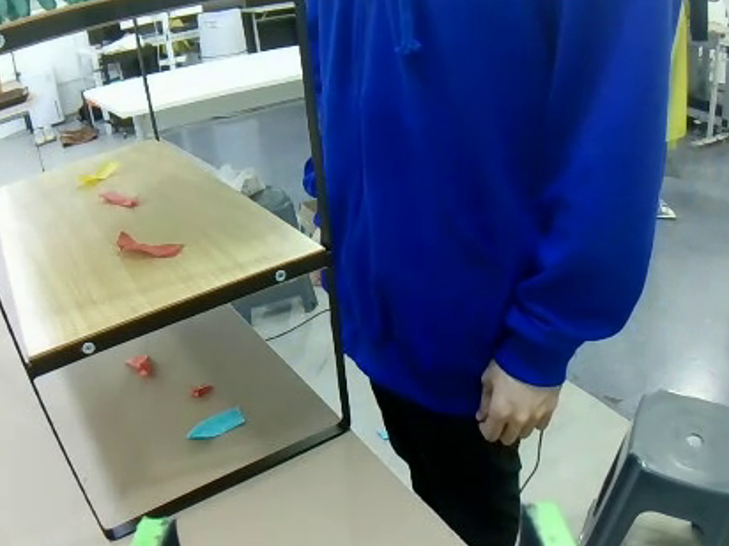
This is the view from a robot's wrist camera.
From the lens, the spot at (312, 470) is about 18.2 inches away.
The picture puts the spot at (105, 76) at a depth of 185.6 inches.
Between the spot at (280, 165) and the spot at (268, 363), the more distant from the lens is the spot at (280, 165).
